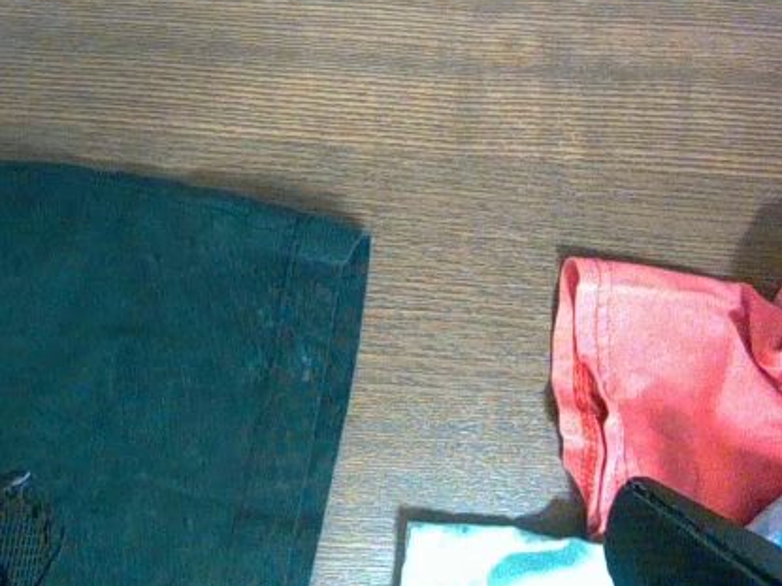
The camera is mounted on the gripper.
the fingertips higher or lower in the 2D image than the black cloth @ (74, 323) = lower
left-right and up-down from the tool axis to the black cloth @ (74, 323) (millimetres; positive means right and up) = -103, -47
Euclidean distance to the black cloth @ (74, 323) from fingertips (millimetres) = 185
